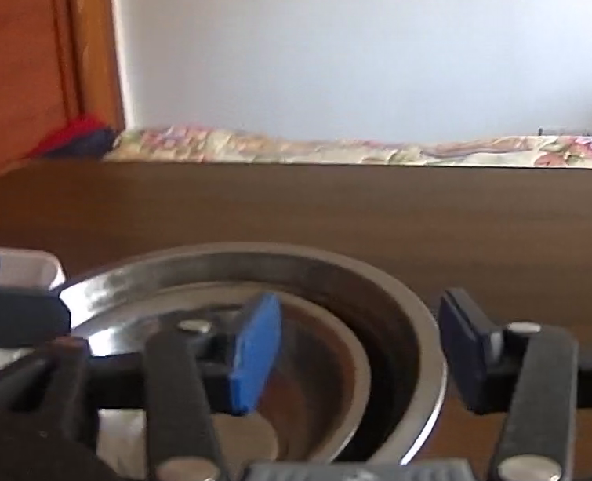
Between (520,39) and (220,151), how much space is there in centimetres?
118.8

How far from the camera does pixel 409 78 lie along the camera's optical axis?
2.091 meters

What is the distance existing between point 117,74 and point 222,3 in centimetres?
58.2

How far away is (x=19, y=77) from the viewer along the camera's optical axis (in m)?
1.239

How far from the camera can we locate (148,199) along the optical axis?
19.93 inches

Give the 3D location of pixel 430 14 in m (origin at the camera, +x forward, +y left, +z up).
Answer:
(1.968, -0.481, 0.820)

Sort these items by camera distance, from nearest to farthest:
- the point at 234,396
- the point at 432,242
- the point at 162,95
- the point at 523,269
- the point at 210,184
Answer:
1. the point at 234,396
2. the point at 523,269
3. the point at 432,242
4. the point at 210,184
5. the point at 162,95

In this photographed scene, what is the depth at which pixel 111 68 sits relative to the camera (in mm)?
2378

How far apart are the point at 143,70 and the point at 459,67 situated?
1348mm

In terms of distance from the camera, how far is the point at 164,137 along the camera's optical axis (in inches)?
61.35

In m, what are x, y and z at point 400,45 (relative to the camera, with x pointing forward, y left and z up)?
(2.050, -0.381, 0.722)

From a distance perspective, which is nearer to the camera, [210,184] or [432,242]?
[432,242]

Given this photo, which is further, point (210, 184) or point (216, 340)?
point (210, 184)

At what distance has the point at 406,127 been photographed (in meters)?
2.173

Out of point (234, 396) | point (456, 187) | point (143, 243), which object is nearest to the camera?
point (234, 396)

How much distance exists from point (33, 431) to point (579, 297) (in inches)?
11.83

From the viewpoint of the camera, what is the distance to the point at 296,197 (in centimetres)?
47.8

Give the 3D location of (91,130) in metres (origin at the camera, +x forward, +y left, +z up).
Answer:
(1.445, 0.542, 0.273)

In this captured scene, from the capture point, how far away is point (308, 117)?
7.478ft

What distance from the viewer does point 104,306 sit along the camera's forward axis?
0.236 m

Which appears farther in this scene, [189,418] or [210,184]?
[210,184]

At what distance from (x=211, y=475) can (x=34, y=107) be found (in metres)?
1.439

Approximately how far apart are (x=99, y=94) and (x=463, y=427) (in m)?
2.405
